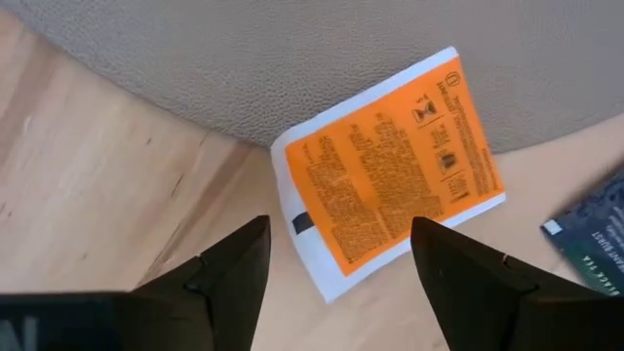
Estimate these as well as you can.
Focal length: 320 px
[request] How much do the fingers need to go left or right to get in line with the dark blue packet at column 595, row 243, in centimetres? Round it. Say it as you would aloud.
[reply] right: eleven centimetres
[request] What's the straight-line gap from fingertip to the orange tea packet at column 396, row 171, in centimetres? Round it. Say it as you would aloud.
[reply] three centimetres
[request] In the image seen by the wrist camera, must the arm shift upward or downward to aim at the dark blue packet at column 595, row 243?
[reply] down
